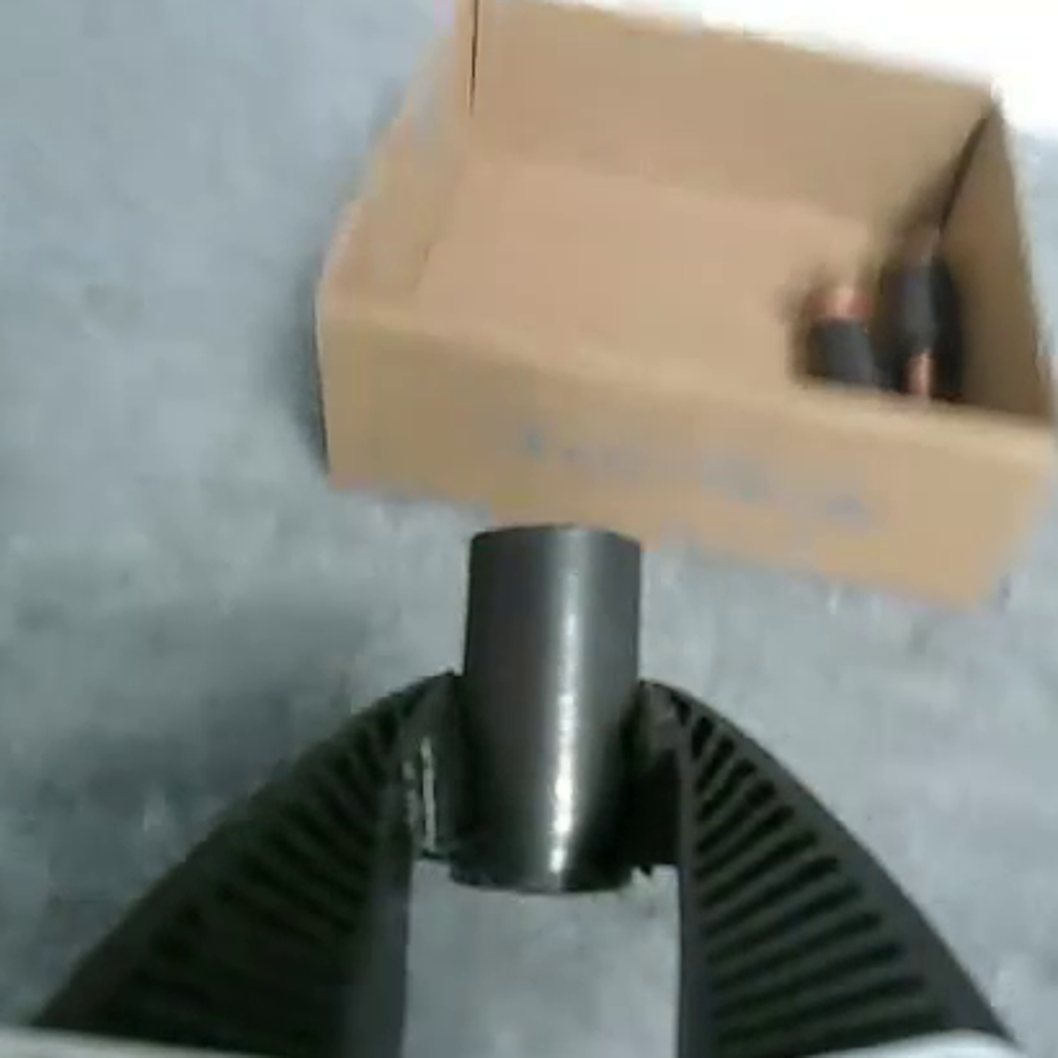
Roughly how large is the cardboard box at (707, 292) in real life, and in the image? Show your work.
Real span ≈ 15.7 cm
Opposite edges: (343, 226), (1044, 354)
Span in pixels = √((1044 - 343)² + (354 - 226)²) = 713 px
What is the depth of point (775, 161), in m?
0.35
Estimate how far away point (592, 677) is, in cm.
11.3
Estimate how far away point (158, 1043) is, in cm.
7.4
